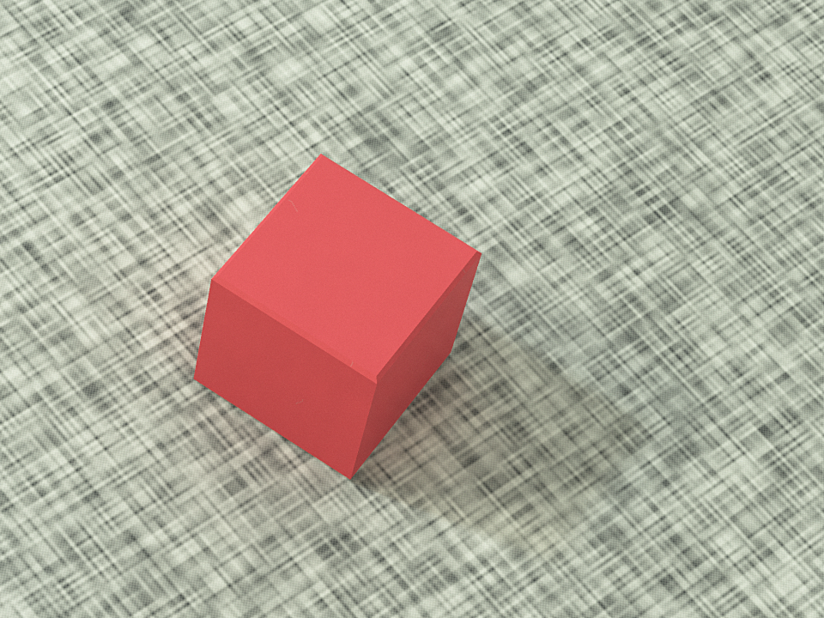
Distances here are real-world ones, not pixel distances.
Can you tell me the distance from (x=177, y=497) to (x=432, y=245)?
0.353ft

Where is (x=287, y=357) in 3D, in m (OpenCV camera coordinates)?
(-0.036, 0.014, 0.863)

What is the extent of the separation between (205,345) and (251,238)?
0.132 feet

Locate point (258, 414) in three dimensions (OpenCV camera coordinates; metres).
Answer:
(-0.047, 0.032, 0.895)

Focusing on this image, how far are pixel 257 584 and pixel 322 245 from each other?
10.2 cm

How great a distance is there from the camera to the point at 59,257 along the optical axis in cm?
92.0

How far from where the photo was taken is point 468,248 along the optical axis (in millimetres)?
875

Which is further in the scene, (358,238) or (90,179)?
(90,179)

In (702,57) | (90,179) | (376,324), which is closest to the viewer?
(376,324)

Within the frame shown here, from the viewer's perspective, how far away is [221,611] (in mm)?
862

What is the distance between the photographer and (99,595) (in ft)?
2.82

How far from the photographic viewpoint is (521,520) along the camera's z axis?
2.934 feet

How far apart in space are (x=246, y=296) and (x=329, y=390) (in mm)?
38

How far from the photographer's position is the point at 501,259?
94.7cm

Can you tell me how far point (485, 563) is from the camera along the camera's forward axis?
0.88 meters

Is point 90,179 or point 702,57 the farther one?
point 702,57

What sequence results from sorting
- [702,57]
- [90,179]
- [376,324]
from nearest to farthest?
[376,324], [90,179], [702,57]

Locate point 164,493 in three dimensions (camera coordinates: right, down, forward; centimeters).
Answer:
(-7.4, 5.6, 88.0)

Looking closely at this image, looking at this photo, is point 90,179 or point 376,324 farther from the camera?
point 90,179

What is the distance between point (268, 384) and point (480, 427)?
0.07 m

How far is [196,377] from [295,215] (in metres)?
0.07

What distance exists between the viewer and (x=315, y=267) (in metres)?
0.86

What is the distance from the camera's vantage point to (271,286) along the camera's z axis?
85.7 centimetres
